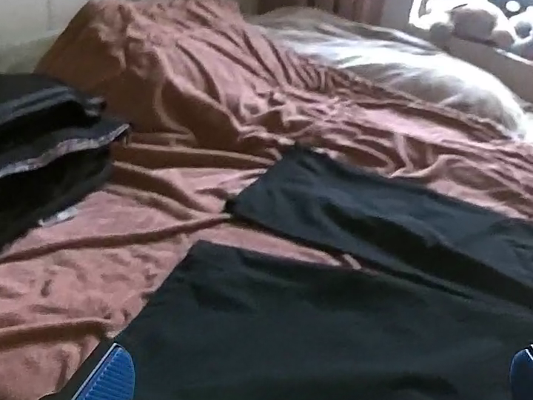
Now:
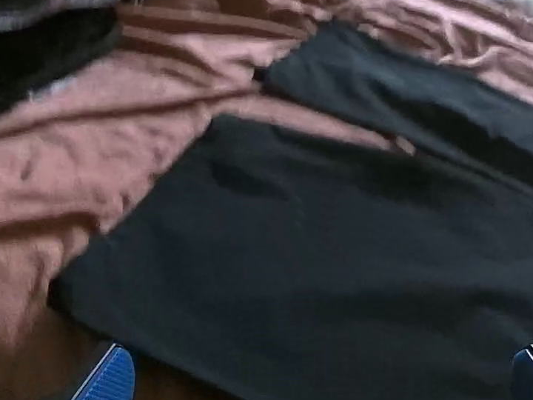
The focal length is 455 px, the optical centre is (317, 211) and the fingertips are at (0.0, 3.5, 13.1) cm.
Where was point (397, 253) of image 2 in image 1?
[336, 351]
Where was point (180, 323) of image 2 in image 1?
out of view
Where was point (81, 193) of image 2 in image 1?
[91, 308]
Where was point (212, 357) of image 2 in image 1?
out of view
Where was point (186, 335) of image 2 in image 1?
out of view
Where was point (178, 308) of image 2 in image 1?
[167, 392]
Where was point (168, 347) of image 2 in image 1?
out of view
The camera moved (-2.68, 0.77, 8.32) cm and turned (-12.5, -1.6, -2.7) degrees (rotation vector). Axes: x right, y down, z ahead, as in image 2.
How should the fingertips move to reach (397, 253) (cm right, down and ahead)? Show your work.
Match in image 1: (336, 351)
Lens distortion: small
Without the rotation = (336, 351) rotated by (12.5, 1.6, 2.7) degrees = (344, 249)
Disparity in x = 344 - 397 = -53 px
Pixels from centre = 344 - 317 = 27 px
Depth = (focal length * move right - pixels from centre * move ahead) / disparity = (455 * (-2.68) - 27 * 8.32) / (-53) = (-1219.4 - 224.64) / (-53) = -1444.04 / (-53) = 27.2 cm
Right of the camera = (x - centre x) * depth / focal length = (397 - 317) * 27.2 / 455 = 4.8 cm
Down from the camera = (y - centre y) * depth / focal length = (253 - 211) * 27.2 / 455 = 2.5 cm
From the fingertips = (right, down, depth) - fingertips = (4.8, 2.5, 27.2) - (0.0, 3.5, 13.1) = (4.8, -1.0, 14.1) cm
Would the fingertips close on that exact spot? no
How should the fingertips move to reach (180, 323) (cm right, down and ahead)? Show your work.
Match in image 1: out of view, so can't triangulate
Estimated depth ~ 18.6 cm
Right of the camera ~ -5.9 cm
Down from the camera ~ 4.8 cm
From the fingertips = (right, down, depth) - fingertips = (-5.9, 4.8, 18.6) - (0.0, 3.5, 13.1) = (-5.9, 1.3, 5.5) cm
Would the fingertips close on that exact spot? no
